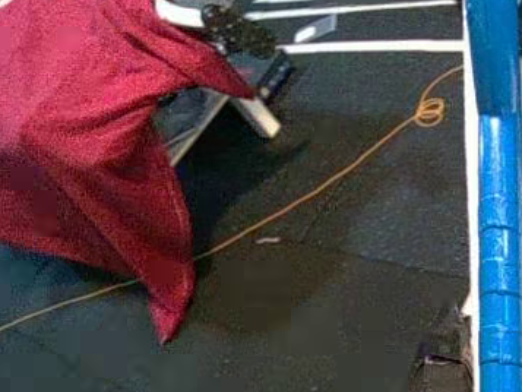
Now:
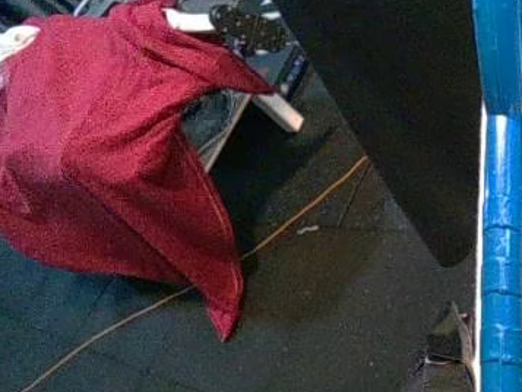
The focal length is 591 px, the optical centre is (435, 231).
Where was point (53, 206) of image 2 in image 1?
[1, 178]
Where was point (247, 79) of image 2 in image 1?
[228, 80]
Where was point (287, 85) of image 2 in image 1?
[268, 90]
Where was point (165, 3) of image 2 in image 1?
out of view
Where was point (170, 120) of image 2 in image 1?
[142, 111]
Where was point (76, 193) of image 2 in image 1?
[29, 169]
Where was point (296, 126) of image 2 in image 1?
[271, 132]
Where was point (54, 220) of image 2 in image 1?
[0, 191]
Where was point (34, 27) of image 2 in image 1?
out of view
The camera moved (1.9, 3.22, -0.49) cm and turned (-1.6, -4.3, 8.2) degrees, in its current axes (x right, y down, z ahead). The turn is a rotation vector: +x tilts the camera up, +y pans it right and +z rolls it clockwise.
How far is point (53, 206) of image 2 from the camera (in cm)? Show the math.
Match in image 1: (1, 178)
Lens distortion: small
With the camera's turn undone = (1, 178) rotated by (1.6, 4.3, -8.2) degrees = (61, 221)
Parallax in y = 221 - 206 = 15 px
Pixels from centre = 221 - 231 = -10 px
Depth = (focal length * move down - pixels from centre * move ahead) / parallax = (591 * 3.22 - (-10) * (-0.49)) / 15 = (1903.02 - 4.9) / 15 = 1898.12 / 15 = 126.5 cm
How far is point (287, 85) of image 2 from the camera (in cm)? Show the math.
Match in image 1: (268, 90)
Lens distortion: small
With the camera's turn undone = (268, 90) rotated by (1.6, 4.3, -8.2) degrees = (295, 97)
Parallax in y = 97 - 85 = 12 px
Pixels from centre = 97 - 231 = -134 px
Depth = (focal length * move down - pixels from centre * move ahead) / parallax = (591 * 3.22 - (-134) * (-0.49)) / 12 = (1903.02 - 65.66) / 12 = 1837.36 / 12 = 153.1 cm
